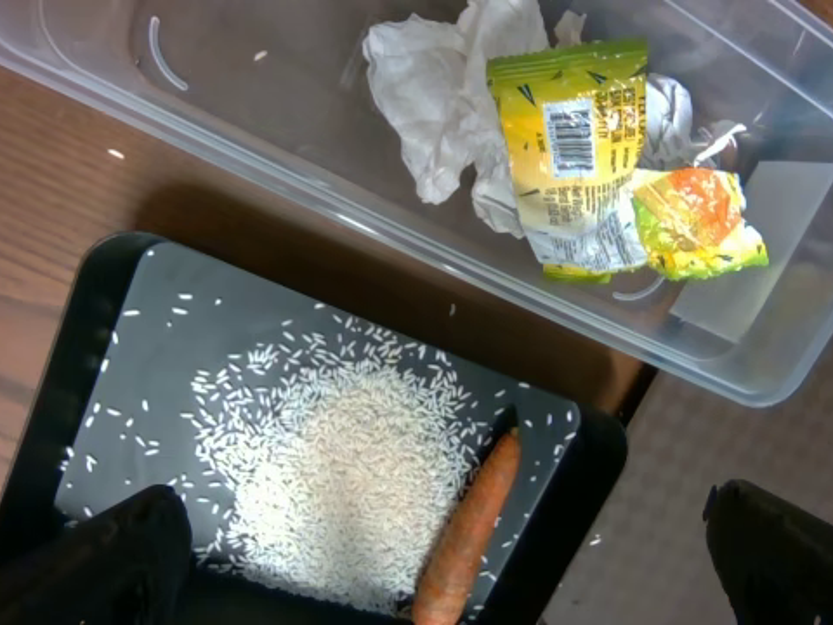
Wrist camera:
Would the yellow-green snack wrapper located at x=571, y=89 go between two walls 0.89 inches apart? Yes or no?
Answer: No
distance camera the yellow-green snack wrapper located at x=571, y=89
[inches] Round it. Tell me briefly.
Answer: Roughly 8 inches from the viewpoint.
